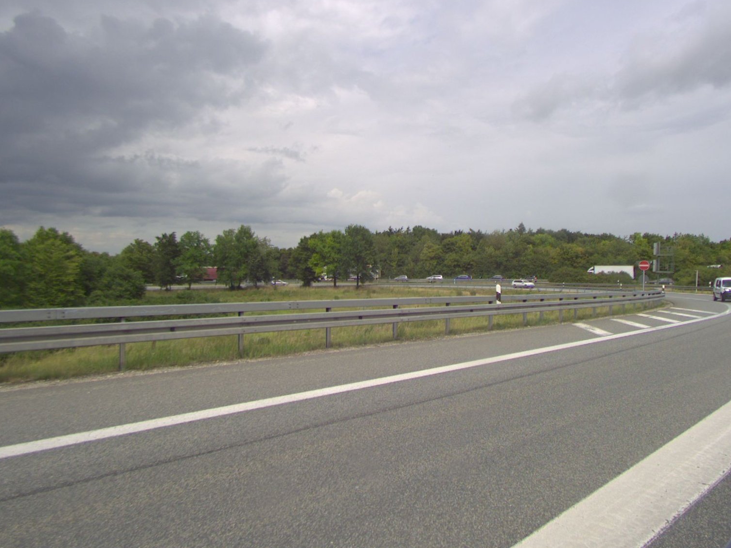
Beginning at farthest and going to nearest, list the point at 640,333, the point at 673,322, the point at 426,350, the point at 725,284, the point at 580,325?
the point at 725,284, the point at 673,322, the point at 580,325, the point at 640,333, the point at 426,350

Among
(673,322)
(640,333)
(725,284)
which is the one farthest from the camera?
(725,284)

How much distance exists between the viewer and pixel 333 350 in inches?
388

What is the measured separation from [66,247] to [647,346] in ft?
184

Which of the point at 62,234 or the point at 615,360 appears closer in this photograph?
the point at 615,360

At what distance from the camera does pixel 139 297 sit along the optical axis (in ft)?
198

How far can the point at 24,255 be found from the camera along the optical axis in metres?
45.1

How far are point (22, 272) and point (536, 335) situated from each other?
5427cm

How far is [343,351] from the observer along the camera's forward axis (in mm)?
9291

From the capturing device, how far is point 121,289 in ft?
183

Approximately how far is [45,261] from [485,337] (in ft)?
159

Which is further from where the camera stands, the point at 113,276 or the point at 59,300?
the point at 113,276

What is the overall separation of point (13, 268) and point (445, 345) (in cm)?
5069

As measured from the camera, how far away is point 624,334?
40.3 feet

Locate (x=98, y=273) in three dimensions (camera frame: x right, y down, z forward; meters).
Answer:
(-31.57, -0.05, 58.44)

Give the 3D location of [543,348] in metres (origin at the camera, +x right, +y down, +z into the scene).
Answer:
(3.65, 1.48, 9.75)

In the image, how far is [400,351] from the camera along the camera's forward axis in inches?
370

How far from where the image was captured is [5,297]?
1740 inches

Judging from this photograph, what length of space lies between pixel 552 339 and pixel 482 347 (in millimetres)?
2467

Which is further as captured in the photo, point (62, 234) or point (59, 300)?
point (62, 234)

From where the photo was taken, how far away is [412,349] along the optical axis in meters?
9.67

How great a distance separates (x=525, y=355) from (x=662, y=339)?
4.95 m

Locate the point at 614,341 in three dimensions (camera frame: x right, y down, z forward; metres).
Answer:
(5.78, 1.50, 10.98)
